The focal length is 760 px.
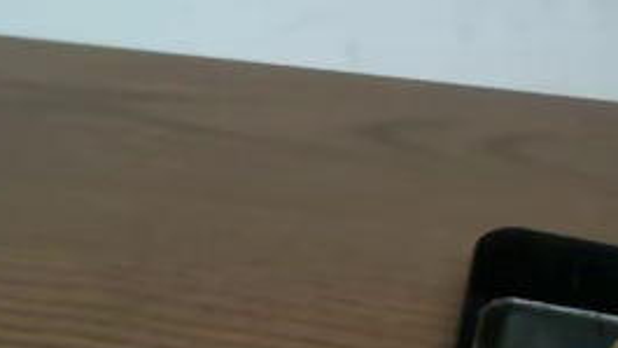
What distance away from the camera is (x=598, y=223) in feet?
1.418

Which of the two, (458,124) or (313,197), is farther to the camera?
(458,124)

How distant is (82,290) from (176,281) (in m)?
0.042

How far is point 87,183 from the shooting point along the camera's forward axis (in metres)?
0.461

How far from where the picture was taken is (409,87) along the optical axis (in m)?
0.591

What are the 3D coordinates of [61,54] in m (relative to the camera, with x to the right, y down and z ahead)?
(-0.187, -0.092, 0.624)

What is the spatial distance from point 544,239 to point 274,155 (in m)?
0.202

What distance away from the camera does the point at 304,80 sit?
597 millimetres

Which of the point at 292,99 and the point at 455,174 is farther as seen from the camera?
the point at 292,99

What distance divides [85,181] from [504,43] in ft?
1.044

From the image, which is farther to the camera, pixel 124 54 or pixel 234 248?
pixel 124 54

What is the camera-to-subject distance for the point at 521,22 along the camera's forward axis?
56.3cm

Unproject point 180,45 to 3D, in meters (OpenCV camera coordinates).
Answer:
(-0.098, -0.101, 0.625)

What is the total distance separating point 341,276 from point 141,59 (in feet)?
1.017

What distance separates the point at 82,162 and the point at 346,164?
0.521 feet

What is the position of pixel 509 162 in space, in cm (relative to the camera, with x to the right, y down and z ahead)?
(13.5, -0.8, 49.5)

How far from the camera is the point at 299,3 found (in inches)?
23.17

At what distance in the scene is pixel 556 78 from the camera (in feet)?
1.902

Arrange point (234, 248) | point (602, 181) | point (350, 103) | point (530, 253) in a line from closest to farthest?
point (530, 253) < point (234, 248) < point (602, 181) < point (350, 103)

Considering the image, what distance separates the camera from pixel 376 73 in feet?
1.989

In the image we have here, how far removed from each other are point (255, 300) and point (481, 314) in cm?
10.9

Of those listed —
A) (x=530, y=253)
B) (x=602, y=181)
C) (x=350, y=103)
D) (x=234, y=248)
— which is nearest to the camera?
(x=530, y=253)

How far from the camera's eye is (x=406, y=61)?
596 millimetres
